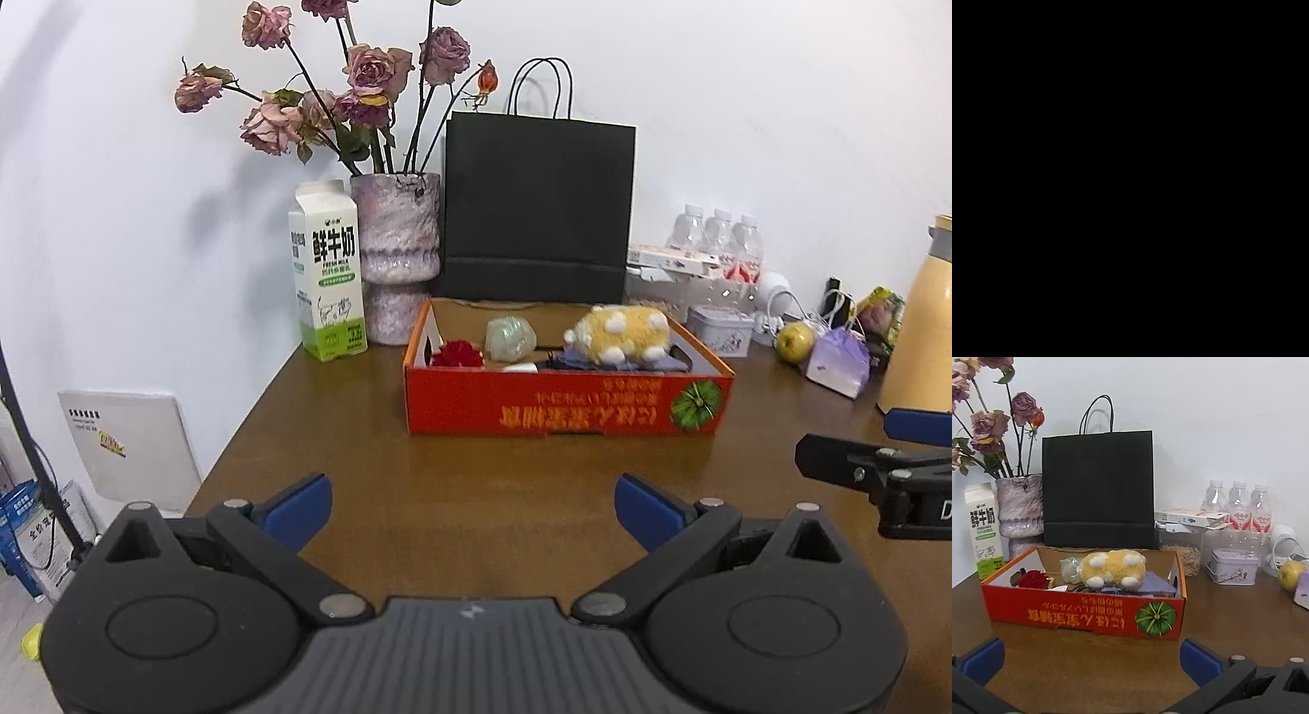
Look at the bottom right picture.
depth at the purple cloth at x=1152, y=584 (metres)	0.460
lens-to-tin at x=1232, y=567 distance (metres)	0.567
range to the yellow plush toy at x=1114, y=568 (metres)	0.396
the red cardboard box at x=1085, y=616 camera distance (metres)	0.380
camera range to the pale green ball at x=1069, y=566 (metres)	0.544
the point at x=1276, y=647 distance from viewpoint (metres)	0.350
